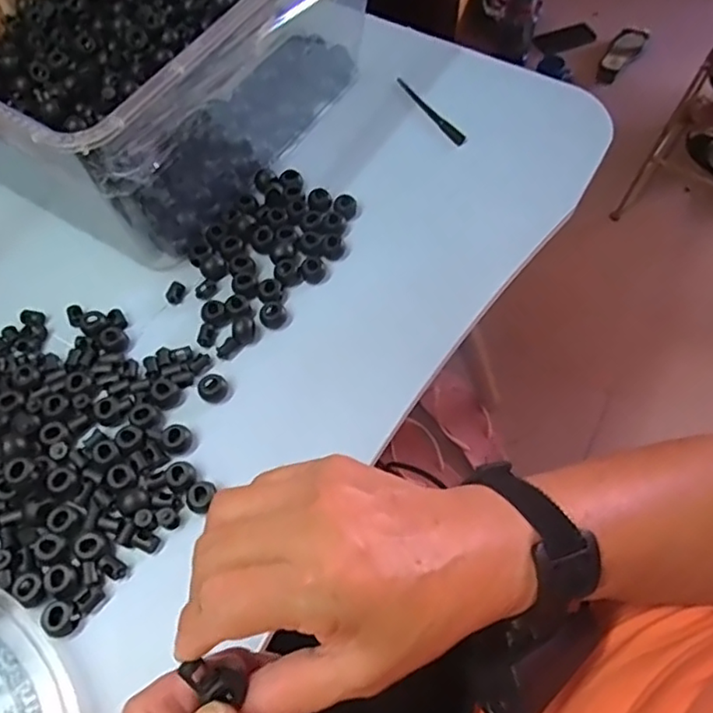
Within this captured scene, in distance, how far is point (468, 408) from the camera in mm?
1108

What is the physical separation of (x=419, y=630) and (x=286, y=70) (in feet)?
1.38

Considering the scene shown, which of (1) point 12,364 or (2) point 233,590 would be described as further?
(1) point 12,364

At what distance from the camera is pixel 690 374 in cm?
131.8

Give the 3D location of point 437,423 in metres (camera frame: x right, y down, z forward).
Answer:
(0.143, 0.118, 1.101)

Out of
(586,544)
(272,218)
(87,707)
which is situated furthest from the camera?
(272,218)

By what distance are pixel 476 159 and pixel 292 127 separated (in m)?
0.14

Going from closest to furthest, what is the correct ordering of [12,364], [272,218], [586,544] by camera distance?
[586,544], [12,364], [272,218]

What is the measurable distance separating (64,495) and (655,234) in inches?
52.09

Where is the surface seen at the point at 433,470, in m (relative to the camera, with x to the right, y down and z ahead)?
(0.134, 0.197, 1.073)

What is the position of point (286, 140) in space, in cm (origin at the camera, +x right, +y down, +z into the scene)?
(-5.4, -16.7, 47.9)

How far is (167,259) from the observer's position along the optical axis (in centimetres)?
43.5

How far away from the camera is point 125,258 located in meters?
0.44

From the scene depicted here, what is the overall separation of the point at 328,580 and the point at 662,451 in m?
0.21

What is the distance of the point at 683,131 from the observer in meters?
1.49

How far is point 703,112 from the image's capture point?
149.2 cm

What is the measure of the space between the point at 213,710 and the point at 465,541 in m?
0.11

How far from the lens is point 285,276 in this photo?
1.394 ft

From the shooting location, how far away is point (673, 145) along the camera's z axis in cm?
149.8

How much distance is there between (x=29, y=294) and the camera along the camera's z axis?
42.4cm

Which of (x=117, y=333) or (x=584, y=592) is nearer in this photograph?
(x=584, y=592)

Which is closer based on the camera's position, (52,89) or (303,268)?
(303,268)

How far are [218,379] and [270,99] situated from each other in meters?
0.23
